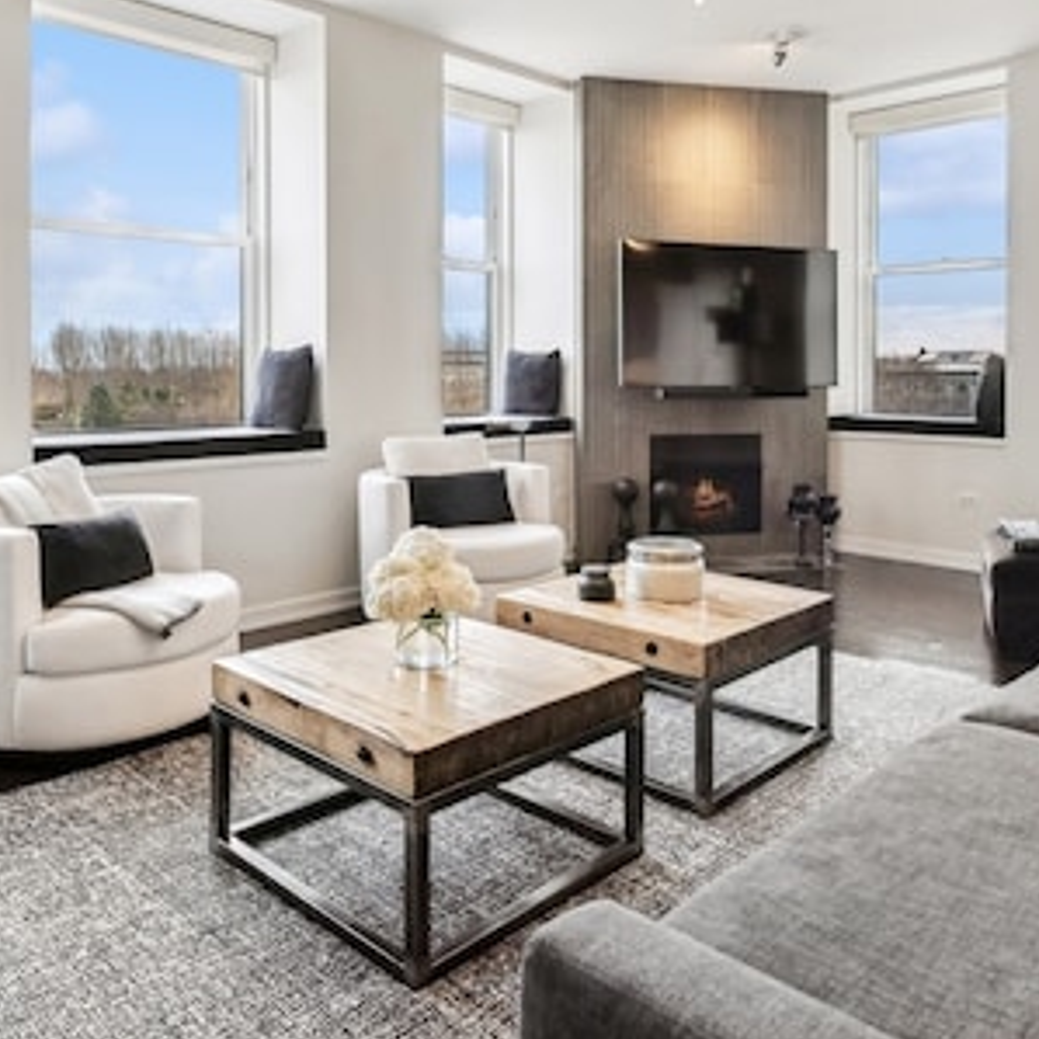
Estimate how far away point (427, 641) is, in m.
2.393
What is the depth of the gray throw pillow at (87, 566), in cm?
314.8
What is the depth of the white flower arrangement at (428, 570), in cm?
231.2
